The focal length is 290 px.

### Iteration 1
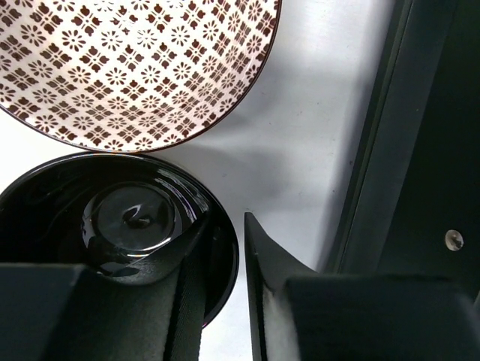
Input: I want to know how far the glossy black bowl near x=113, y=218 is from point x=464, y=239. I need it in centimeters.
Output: Somewhere around 17.5 centimetres.
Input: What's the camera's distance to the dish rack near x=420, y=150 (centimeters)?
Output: The camera is 13.2 centimetres from the dish rack near x=420, y=150.
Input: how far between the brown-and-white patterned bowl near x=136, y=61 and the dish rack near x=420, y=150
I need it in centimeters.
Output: They're about 14.4 centimetres apart.

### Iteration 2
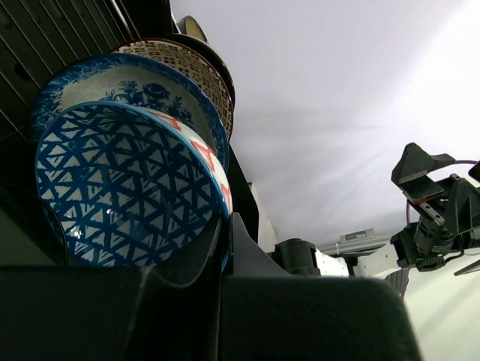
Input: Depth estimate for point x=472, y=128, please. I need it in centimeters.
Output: Depth: 70.7 centimetres.
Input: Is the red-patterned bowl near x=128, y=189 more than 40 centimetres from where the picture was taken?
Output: Nope

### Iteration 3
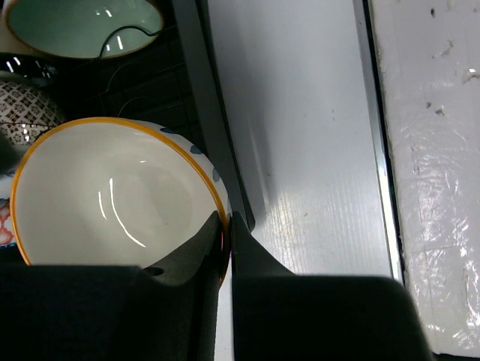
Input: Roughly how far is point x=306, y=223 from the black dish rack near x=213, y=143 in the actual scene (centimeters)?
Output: Just about 14.6 centimetres.
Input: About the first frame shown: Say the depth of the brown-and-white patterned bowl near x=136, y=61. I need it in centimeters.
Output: It's about 14.9 centimetres away.
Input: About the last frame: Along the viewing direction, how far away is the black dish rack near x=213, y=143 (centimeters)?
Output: Roughly 23.8 centimetres from the viewpoint.
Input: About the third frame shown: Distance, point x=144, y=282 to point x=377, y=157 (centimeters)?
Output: Just about 29.5 centimetres.
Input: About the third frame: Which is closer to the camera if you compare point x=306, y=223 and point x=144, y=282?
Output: That's point x=144, y=282.
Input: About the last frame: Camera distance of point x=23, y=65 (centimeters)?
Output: About 27.7 centimetres from the camera.
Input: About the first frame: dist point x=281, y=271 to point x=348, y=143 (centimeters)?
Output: About 14.1 centimetres, straight-line.
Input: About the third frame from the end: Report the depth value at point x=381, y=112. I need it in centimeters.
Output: Roughly 15.7 centimetres from the viewpoint.
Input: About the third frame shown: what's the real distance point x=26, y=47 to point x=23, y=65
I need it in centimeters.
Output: Best guess: 2.0 centimetres.
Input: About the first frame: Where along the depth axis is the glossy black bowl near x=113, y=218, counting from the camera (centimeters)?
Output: 17.6 centimetres or so.
